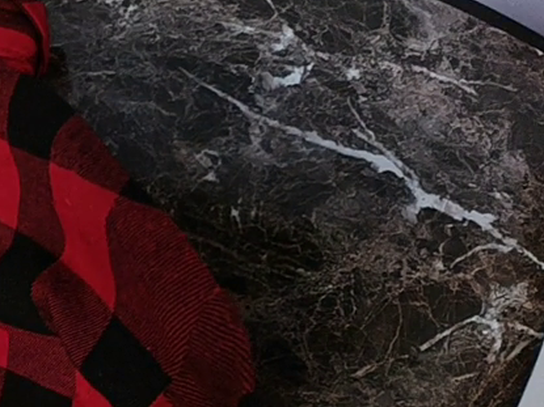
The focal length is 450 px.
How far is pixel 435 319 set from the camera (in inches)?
8.84

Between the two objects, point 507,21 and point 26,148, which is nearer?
point 26,148

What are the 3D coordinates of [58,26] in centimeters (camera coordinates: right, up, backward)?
(-11.8, 10.0, -21.8)

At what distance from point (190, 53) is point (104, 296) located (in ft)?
0.46

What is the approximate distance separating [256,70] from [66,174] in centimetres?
11.8

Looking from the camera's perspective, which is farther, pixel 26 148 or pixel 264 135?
pixel 264 135

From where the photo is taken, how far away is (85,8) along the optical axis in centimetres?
22.3

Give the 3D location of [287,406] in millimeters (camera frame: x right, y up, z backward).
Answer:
(9, -97, -201)

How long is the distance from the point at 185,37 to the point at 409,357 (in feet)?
0.68

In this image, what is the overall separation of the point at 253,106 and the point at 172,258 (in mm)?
112

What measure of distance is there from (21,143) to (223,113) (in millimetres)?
101

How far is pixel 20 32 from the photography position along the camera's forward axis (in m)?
0.17

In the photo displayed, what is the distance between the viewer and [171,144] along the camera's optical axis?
217mm

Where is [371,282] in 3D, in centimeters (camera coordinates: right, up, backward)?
(5.1, -4.0, -22.2)

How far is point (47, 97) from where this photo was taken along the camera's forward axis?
0.17 metres

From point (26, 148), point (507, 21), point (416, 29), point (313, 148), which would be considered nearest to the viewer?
point (26, 148)

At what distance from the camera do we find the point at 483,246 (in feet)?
0.79

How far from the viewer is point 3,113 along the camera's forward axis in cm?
16.8

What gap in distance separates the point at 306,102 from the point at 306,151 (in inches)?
1.08

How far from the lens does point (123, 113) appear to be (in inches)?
8.46

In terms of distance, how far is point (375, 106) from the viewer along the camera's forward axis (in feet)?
0.80

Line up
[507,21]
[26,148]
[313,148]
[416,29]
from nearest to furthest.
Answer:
[26,148] < [313,148] < [416,29] < [507,21]
